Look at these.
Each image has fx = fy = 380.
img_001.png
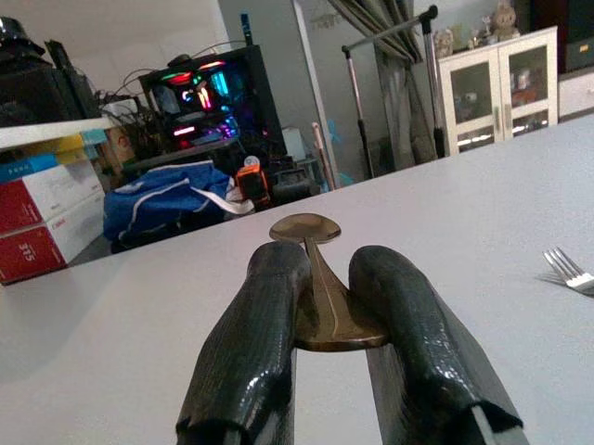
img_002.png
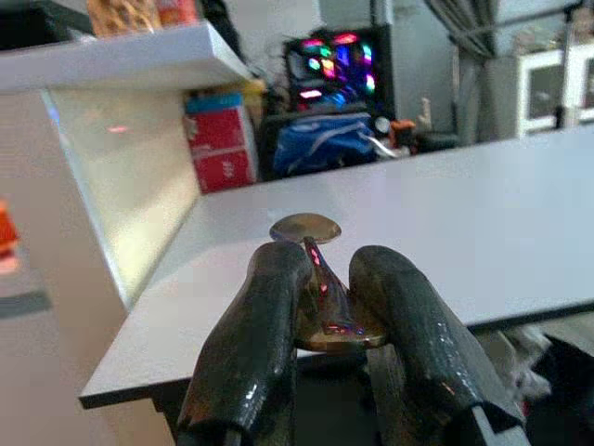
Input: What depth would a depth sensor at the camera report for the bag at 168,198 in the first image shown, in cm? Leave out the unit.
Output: 84.8
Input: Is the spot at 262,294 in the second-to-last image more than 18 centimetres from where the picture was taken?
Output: nope
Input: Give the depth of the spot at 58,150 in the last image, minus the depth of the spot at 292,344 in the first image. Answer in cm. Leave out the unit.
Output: 32.8
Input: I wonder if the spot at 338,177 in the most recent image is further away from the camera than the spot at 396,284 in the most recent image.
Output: yep
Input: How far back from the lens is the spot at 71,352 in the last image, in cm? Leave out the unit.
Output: 48.4
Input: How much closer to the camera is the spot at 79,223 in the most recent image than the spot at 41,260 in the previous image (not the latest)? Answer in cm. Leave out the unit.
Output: 39.1
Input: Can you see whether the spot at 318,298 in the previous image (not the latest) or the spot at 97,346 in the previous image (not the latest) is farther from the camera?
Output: spot at 97,346 in the previous image (not the latest)
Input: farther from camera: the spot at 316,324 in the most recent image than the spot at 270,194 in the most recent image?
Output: nope
